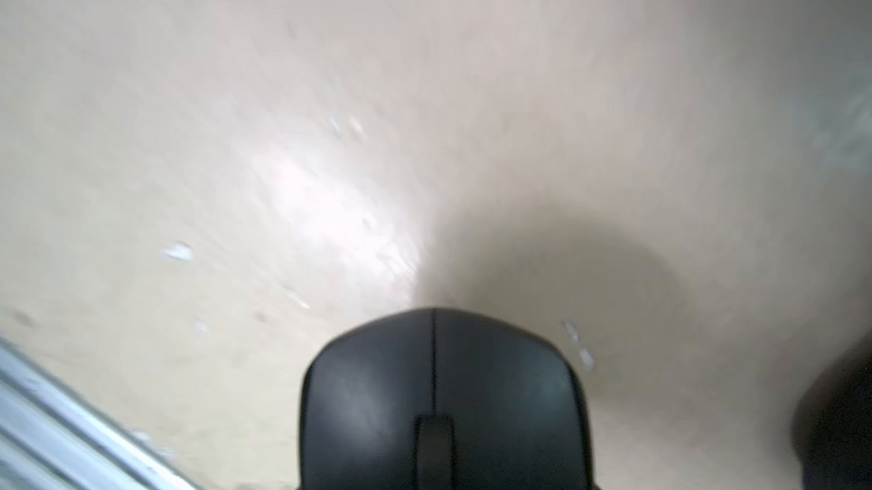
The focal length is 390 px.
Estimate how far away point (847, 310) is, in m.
0.10
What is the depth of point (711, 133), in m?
0.09
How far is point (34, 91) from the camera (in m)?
0.12
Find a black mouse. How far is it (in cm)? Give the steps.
Position in the image: (445, 443)
Edges: (301, 476), (592, 476)
Size in the image = 592 - 301 = 291 px
Real size ≈ 5.4 cm
Distance from the camera = focal length × real size / size in the image = 390 × 5.4 / 291 = 7.2 cm
